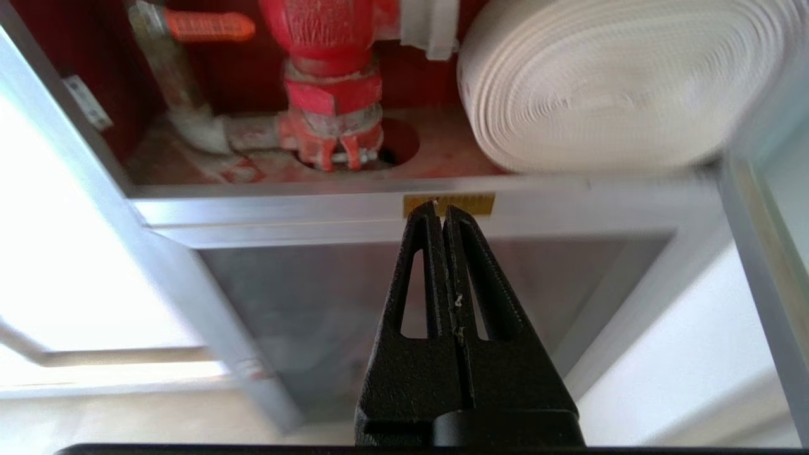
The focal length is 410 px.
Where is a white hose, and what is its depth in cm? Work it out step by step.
Location: (610, 84)
Edges: (459, 85), (768, 85)
Span in pixels = 768 − 459 = 309 px
Physical span ≈ 26.7 cm
Distance = focal length × physical span ÷ span in pixels = 410 × 26.7 ÷ 309 = 35.4 cm
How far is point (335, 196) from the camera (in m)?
0.395
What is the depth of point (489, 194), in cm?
39.7
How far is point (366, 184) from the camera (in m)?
0.402
